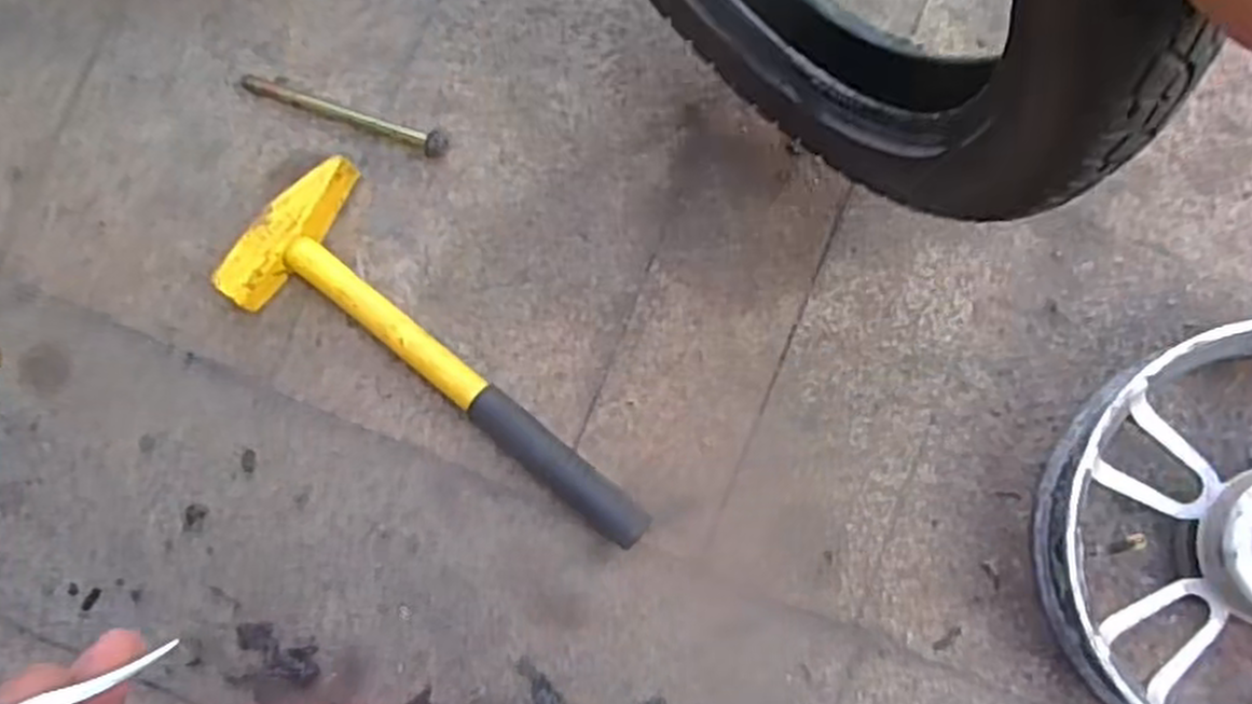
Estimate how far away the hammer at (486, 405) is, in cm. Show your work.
Opposite edges: (308, 172), (624, 549)
True size parallel to the image plane ≈ 31.1 cm
Apparent size = sqrt((624 - 308)^2 + (549 - 172)^2) = 492 px
Focal length ≈ 860 px
Depth = focal length * true size / apparent size = 860 * 31.1 / 492 = 54.4 cm
